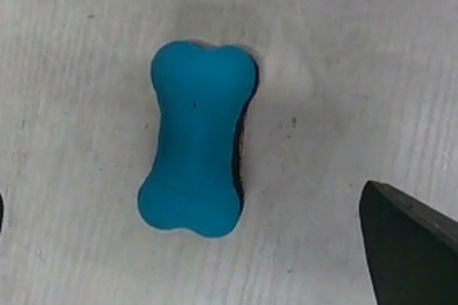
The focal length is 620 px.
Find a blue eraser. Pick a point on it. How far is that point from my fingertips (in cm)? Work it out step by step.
Where the fingertips would meet: pixel (178, 201), depth ≈ 14.9 cm
Blue eraser: pixel (205, 87), depth ≈ 22.9 cm
Forward = object depth - fingertip depth = 22.9 - 14.9 = 8.0 cm
Right of the fingertips ≈ 0.9 cm
Down from the fingertips ≈ -3.3 cm
Total distance = sqrt(forward^2 + right^2 + down^2) = sqrt(8.0^2 + 0.9^2 + (-3.3)^2) = 8.7 cm
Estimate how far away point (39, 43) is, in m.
0.262
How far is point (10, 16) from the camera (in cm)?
26.5
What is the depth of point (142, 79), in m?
0.254
